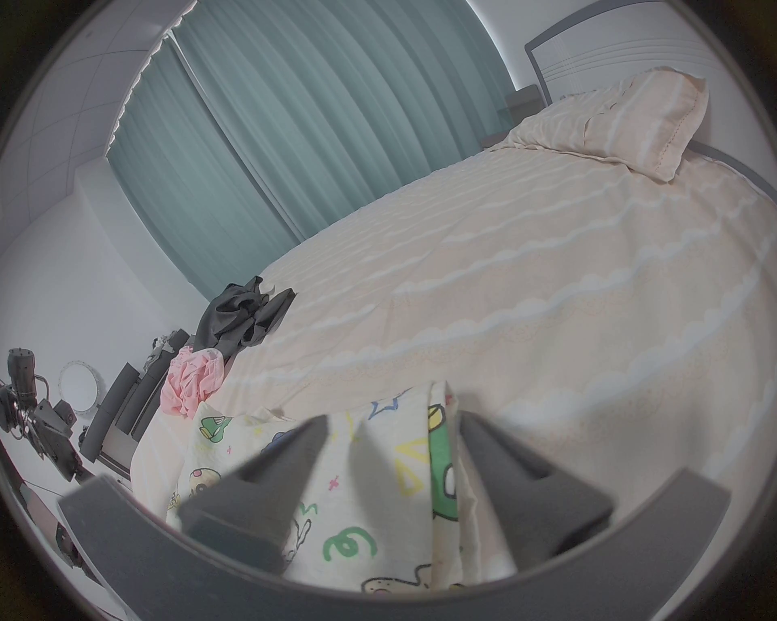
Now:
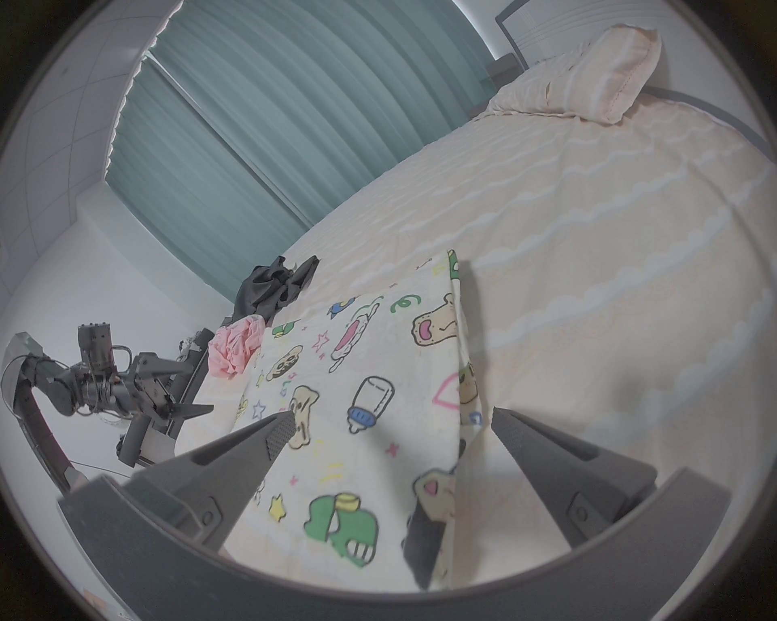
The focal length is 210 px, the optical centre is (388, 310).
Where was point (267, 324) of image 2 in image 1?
[226, 366]
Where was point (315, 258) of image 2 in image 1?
[290, 292]
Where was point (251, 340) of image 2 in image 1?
[207, 383]
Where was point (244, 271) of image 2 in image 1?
[225, 278]
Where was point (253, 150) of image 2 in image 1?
[254, 151]
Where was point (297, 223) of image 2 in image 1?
[288, 235]
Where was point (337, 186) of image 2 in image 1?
[336, 203]
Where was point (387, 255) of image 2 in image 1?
[375, 328]
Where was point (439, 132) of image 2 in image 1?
[449, 159]
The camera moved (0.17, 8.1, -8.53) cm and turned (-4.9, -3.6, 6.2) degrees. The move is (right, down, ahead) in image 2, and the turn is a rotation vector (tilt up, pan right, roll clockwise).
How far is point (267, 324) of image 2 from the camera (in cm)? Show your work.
In image 1: (226, 366)
Lens distortion: too large to triangulate
Estimated depth ≈ 49.5 cm
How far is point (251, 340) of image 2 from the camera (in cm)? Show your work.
In image 1: (207, 383)
Lens distortion: too large to triangulate
Estimated depth ≈ 44.7 cm
